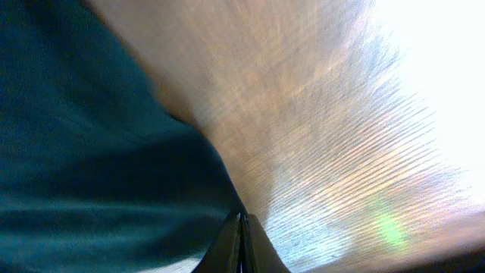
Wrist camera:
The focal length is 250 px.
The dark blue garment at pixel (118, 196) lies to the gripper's left.
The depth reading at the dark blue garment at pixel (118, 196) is 124 mm.
